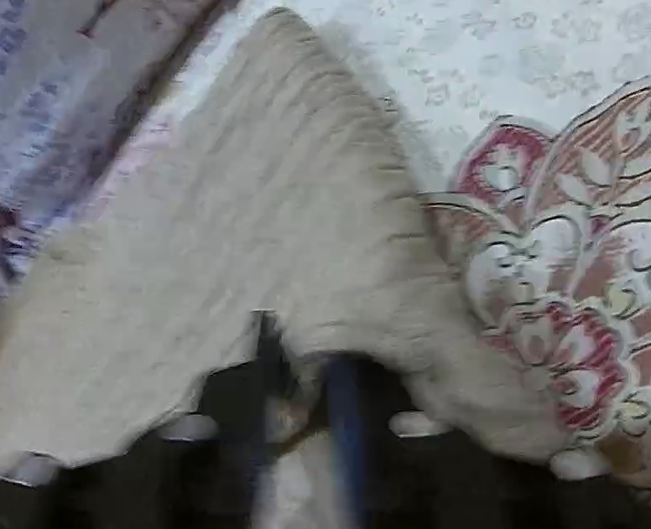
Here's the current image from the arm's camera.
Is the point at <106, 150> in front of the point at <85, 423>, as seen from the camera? Nope
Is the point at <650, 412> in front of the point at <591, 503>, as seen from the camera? Nope
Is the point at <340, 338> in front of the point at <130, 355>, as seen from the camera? Yep
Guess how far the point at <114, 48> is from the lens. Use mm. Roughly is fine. Somewhere near 245 millimeters.
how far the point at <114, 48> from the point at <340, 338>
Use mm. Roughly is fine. Looks like 217 millimeters.
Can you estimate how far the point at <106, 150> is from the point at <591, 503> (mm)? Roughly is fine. 307 millimeters
